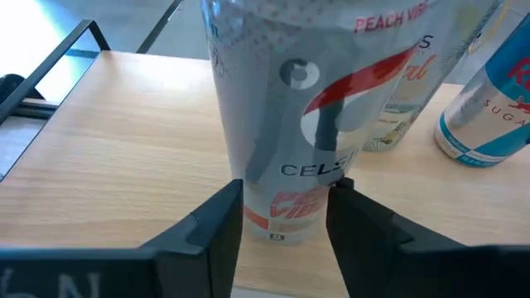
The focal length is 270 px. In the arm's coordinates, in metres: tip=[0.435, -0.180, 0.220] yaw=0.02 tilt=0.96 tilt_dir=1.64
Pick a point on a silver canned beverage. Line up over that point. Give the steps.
Silver canned beverage: pixel (310, 56)
Spot straight below the gripper: (291, 194)
Offset right in the image ~ 0.003 m
Offset up in the image ~ 0.000 m
Image right, in the arm's axes = (cos(yaw), sin(yaw)) = (cos(0.02), sin(0.02)) = (1.000, 0.020)
Image up, in the arm's axes = (-sin(yaw), cos(yaw)) = (-0.020, 1.000)
Move = offset right * image right + offset up * image up = 0.003 * (1.000, 0.020) + 0.000 * (-0.020, 1.000) = (0.003, 0.000) m
New position = tip + move = (0.435, -0.180) + (0.003, 0.000) = (0.438, -0.180) m
Distance to move = sqrt(0.003**2 + 0.000**2) = 0.003 m
Lined up before moving (within 0.02 m)? 0.003 < 0.02, so yes
